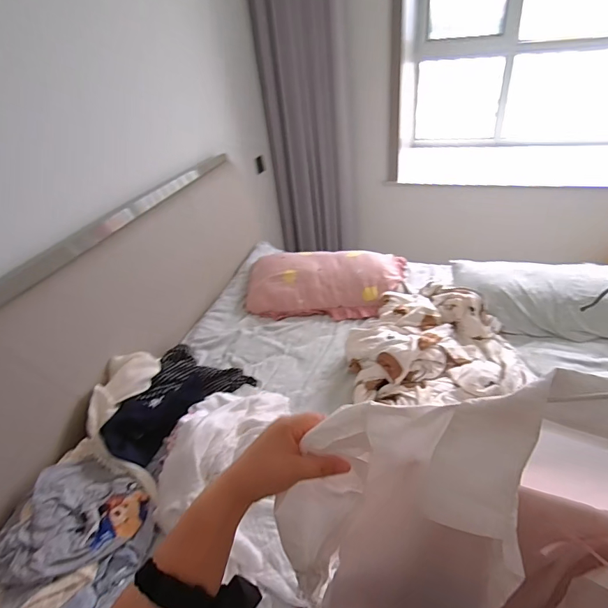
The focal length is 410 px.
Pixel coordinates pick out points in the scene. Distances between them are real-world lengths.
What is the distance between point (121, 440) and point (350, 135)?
6.853 feet

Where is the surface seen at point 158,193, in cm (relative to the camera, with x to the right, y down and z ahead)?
(-52.6, -39.6, 155.2)

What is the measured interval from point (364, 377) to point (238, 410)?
40.6cm

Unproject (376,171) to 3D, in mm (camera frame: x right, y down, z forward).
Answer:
(462, -824, 2618)

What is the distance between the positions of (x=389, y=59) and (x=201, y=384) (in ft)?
6.67

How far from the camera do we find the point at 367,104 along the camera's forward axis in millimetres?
2436

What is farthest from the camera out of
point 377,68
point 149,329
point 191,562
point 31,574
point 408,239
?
point 408,239

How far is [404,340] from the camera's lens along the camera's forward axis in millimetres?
1306

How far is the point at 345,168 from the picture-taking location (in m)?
2.60

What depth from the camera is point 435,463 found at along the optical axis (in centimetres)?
32.7

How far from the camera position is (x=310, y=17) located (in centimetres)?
220.0

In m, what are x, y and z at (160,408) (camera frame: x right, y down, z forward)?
(-0.442, 0.325, 1.275)

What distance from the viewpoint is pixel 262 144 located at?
254.5 centimetres

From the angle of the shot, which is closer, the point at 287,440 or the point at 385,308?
the point at 287,440

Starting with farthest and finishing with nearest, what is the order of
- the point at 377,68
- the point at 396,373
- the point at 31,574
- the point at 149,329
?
the point at 377,68
the point at 149,329
the point at 396,373
the point at 31,574

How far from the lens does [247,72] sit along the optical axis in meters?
2.29

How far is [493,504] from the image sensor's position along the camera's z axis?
0.28m

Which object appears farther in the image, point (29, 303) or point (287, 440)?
point (29, 303)

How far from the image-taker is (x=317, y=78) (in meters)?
2.34

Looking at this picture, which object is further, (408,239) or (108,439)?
(408,239)

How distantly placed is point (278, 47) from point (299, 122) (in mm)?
380

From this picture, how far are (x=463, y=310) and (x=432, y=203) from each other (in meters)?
1.39

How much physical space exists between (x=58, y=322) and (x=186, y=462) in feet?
1.70
